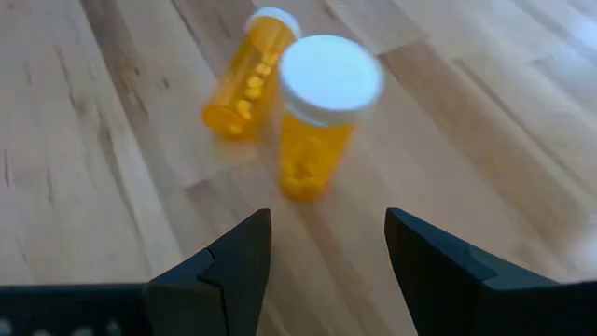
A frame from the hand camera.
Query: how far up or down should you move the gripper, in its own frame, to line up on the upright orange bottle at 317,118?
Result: 1.6 in up
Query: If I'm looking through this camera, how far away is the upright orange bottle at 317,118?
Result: 3.0 in
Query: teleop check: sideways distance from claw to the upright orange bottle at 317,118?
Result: 0.3 in left
